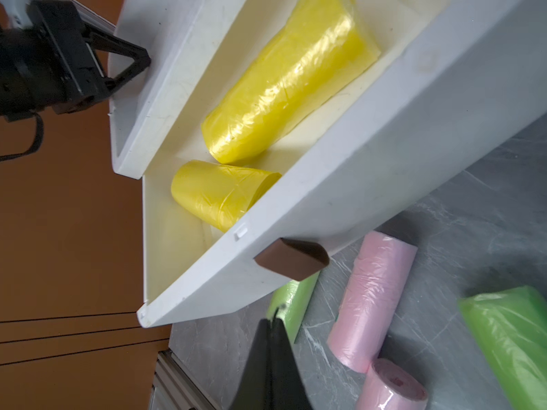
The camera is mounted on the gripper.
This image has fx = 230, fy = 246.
Depth reading at the surface at <66, 84>, in cm? Answer in a sentence.
I'd say 20.2 cm.
Depth reading at the surface at <505, 189>, in cm? Answer in a sentence.
I'd say 20.8 cm.
Depth reading at the surface at <415, 346>, in cm? Answer in a sentence.
I'd say 23.3 cm.
Depth reading at the surface at <222, 187>, in cm? Answer in a sentence.
I'd say 16.7 cm.
Depth reading at the surface at <462, 243>, in cm? Answer in a sentence.
I'd say 22.2 cm.
Depth reading at the surface at <229, 282>, in cm? Answer in a sentence.
I'd say 13.0 cm.
